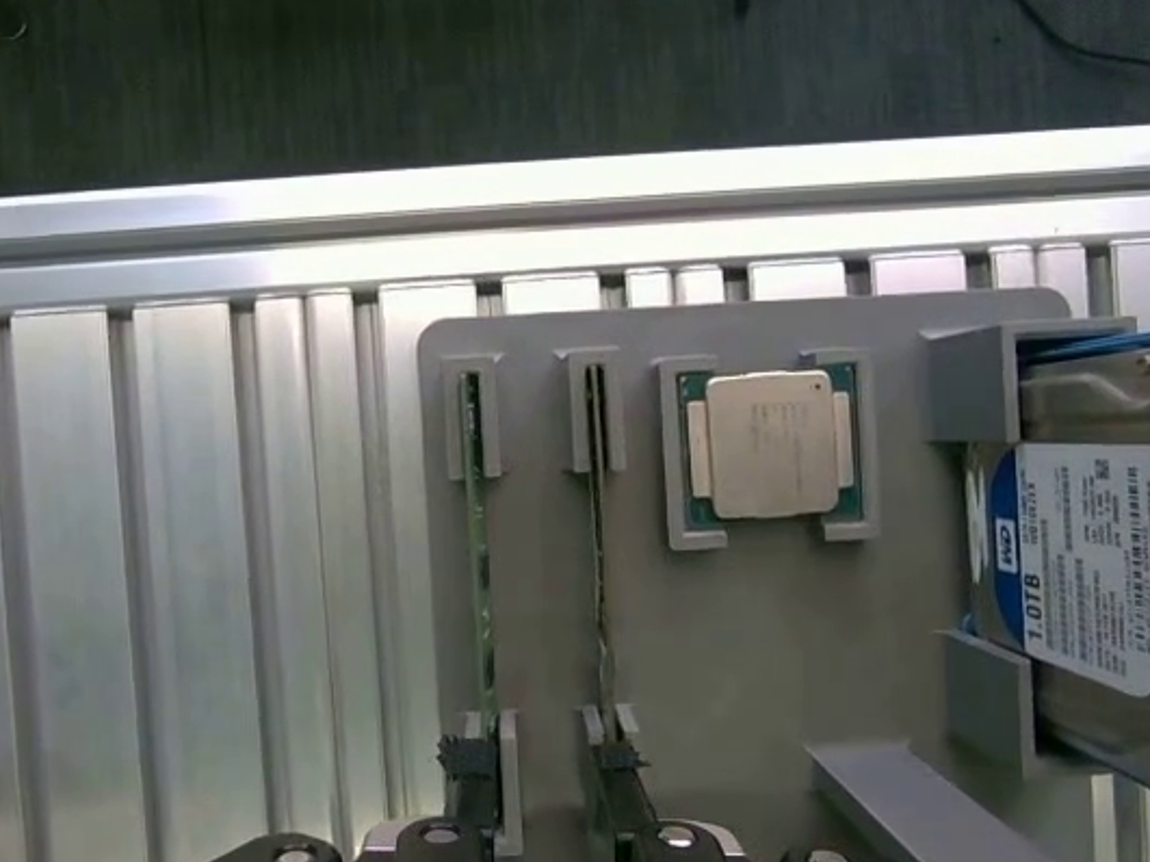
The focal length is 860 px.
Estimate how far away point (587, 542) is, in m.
0.27
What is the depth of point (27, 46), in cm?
109.9
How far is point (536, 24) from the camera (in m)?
1.12
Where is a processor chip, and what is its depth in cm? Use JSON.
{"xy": [772, 419], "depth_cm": 25.4}
